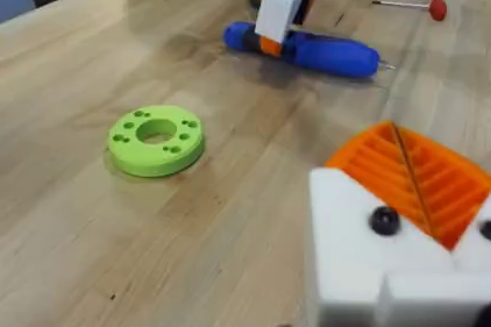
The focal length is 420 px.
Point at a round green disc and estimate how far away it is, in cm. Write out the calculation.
Location: (155, 141)
Endpoints: (107, 141), (203, 141)
Span in pixels = 203 - 107 = 96 px
Physical span ≈ 8.7 cm
Depth = focal length * physical span / span in pixels = 420 * 8.7 / 96 = 38.1 cm
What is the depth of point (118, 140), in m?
0.399
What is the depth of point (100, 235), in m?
0.333
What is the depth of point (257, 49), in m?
0.559
